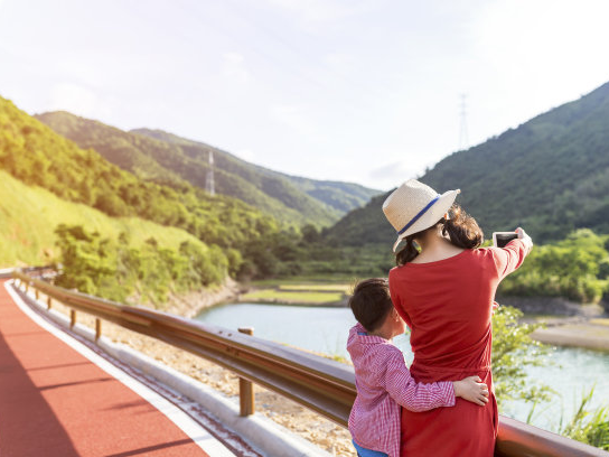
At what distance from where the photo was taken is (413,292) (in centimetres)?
182

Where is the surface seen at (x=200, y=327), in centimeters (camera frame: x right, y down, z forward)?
(-97, 93, 484)

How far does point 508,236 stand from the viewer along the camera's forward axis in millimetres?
2054

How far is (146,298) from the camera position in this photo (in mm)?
58931

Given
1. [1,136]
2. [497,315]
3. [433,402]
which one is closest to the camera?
[433,402]

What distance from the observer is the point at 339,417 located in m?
2.86

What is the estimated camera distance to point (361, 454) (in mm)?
2122

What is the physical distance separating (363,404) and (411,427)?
266 millimetres

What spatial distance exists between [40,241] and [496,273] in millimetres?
61953

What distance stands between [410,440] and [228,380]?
571 cm

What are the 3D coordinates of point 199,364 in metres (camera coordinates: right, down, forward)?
(-1.74, 2.26, 8.59)

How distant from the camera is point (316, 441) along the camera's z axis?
447 centimetres

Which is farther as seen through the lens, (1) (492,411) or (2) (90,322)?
(2) (90,322)

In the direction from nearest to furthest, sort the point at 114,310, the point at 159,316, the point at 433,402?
the point at 433,402 < the point at 159,316 < the point at 114,310

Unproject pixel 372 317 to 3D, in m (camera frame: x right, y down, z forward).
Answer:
(0.27, 0.36, 2.07)

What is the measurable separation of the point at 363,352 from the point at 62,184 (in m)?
79.8

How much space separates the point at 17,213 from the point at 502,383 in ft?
187

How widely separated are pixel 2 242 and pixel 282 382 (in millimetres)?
54921

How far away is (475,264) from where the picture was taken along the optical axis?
1.74 m

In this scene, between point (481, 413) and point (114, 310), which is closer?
point (481, 413)

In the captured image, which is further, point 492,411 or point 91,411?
point 91,411

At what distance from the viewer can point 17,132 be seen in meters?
77.2

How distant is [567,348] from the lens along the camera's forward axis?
159 ft
